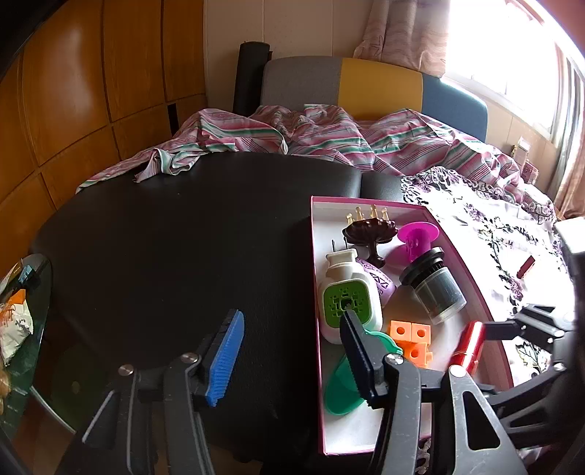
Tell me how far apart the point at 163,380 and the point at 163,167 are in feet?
1.821

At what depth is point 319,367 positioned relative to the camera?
143 mm

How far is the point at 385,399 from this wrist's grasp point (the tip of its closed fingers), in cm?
7.8

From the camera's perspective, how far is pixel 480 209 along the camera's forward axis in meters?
0.401

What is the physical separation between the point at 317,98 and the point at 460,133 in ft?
2.165

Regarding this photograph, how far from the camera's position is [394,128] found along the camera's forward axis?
636 mm

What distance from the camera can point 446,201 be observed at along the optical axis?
39.7cm

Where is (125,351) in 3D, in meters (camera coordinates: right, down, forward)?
(-0.171, 0.099, 0.171)

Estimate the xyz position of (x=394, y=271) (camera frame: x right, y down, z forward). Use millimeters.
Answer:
(122, 19, 245)

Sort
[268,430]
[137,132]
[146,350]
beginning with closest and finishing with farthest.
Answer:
[268,430] → [146,350] → [137,132]

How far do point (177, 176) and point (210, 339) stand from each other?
0.489 m

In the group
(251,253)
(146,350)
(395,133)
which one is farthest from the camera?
(395,133)

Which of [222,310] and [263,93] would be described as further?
[263,93]

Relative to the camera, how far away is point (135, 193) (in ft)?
1.356

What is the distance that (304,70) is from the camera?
775 millimetres

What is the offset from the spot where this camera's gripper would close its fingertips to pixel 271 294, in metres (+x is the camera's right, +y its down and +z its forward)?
(-0.019, 0.006, 0.102)

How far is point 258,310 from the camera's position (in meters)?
0.218

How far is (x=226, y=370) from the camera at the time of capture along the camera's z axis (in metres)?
0.088

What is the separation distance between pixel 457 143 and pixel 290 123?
1.944ft

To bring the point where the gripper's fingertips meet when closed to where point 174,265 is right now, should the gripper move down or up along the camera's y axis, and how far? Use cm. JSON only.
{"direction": "up", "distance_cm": 2.2}

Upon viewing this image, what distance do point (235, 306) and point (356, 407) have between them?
0.491 ft

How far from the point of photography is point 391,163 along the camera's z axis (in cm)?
62.8

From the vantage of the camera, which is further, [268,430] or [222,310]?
[222,310]

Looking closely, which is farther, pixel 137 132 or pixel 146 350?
pixel 137 132

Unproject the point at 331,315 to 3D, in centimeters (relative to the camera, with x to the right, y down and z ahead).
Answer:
(3.2, 4.6, 16.7)

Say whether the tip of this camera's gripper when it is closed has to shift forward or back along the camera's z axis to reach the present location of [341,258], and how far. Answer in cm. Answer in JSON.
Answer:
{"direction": "forward", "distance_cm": 6.0}

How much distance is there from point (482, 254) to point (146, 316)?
19.62 inches
